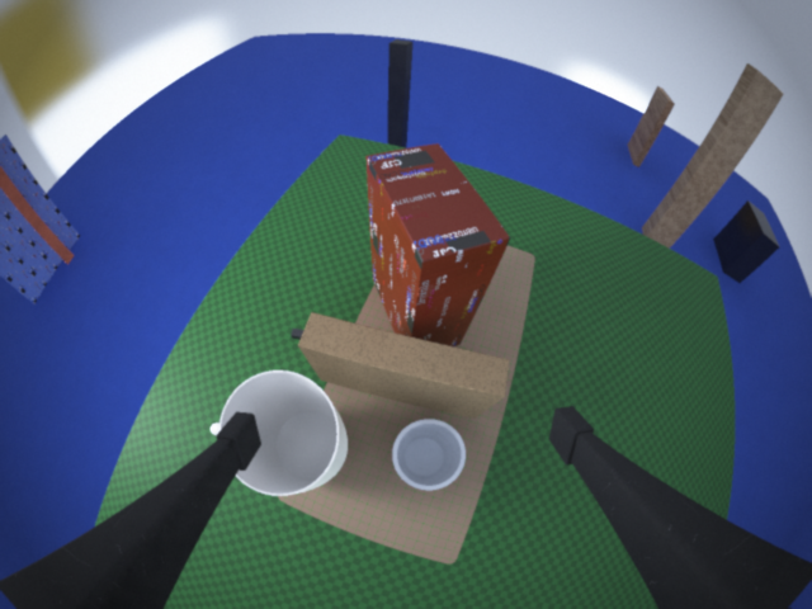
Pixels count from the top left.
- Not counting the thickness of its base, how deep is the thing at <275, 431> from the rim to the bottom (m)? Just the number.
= 0.116
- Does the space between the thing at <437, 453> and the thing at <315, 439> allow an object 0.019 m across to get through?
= Yep
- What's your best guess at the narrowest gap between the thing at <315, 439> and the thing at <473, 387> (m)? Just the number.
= 0.027
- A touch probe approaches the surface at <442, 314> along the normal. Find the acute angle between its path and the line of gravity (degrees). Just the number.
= 90
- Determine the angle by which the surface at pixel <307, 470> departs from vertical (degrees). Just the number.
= 90
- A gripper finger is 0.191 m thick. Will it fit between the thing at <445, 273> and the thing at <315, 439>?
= Nope
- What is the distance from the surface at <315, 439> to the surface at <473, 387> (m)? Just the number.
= 0.182
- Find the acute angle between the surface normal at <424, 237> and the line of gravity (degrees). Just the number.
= 0
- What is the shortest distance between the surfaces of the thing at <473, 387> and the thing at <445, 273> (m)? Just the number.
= 0.012
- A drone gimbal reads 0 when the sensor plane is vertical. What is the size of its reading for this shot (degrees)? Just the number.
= 61
